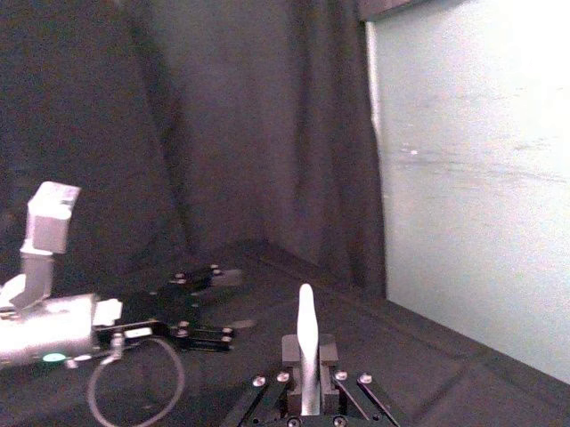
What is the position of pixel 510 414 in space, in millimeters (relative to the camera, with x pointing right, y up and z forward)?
(223, -199, 343)

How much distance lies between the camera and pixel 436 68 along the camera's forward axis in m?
0.676

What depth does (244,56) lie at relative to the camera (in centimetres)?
72.8

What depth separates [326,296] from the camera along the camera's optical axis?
0.567m

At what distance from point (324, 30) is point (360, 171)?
32.2cm

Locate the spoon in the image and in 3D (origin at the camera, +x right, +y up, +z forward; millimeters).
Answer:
(305, 342), at (8, -52, 143)

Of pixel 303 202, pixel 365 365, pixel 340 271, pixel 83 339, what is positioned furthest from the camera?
pixel 340 271

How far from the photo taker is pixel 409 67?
724 mm

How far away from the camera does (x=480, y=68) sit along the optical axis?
0.610 meters

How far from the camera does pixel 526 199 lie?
0.611 metres

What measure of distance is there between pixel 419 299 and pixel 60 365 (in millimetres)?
774

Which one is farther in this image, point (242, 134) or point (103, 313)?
point (242, 134)

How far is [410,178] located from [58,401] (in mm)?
751

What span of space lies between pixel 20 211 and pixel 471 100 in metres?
0.856

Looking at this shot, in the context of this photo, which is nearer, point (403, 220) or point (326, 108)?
point (326, 108)

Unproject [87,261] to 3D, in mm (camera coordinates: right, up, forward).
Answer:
(-401, -98, 710)

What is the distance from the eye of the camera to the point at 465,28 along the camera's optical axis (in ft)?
2.008

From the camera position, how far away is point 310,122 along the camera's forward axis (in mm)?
799
